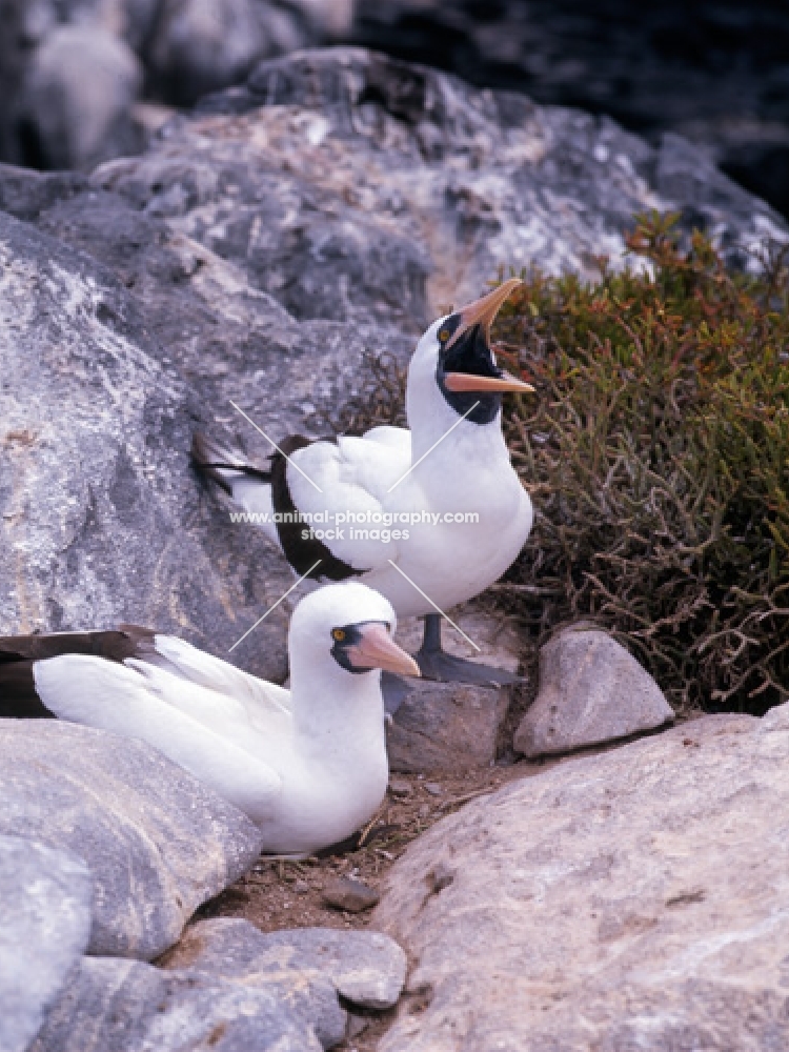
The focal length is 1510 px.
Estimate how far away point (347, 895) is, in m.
4.15
